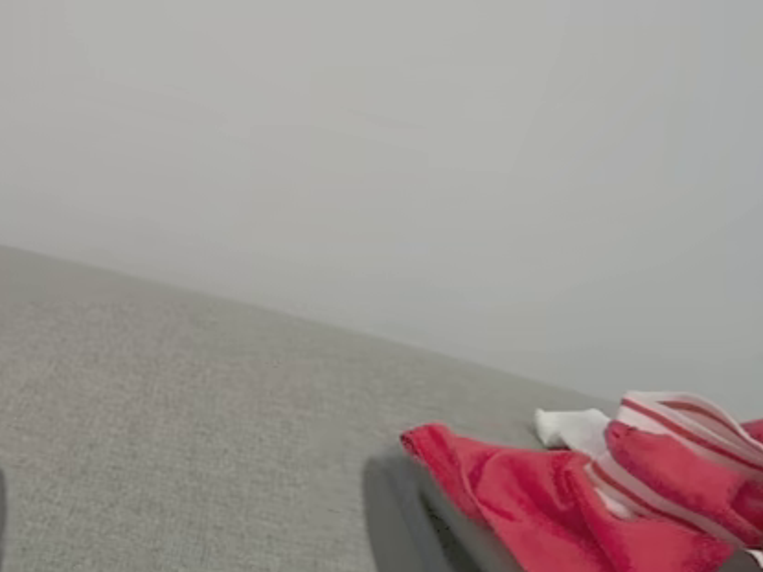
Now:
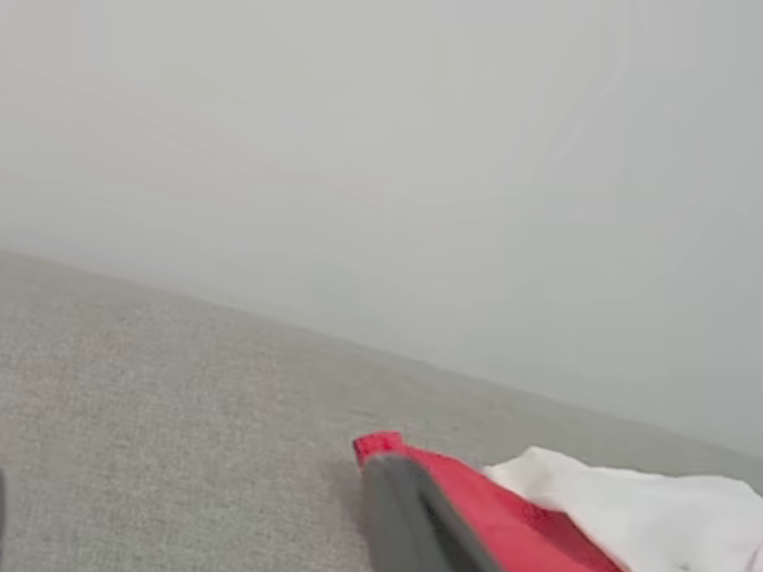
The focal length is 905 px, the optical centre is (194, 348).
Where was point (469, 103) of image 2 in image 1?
[527, 117]
